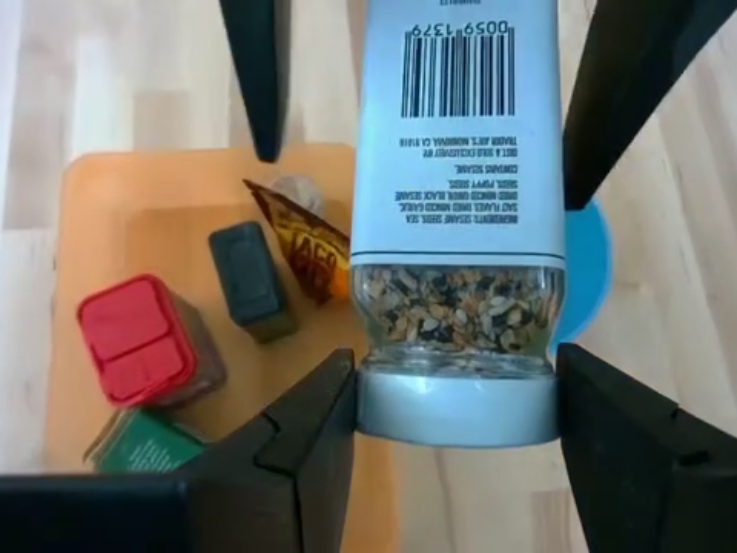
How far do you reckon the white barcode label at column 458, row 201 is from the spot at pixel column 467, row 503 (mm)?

295 mm.

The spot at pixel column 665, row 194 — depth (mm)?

408 mm.

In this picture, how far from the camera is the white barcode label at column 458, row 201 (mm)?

96 mm.

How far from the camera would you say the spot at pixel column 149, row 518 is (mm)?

37 mm.

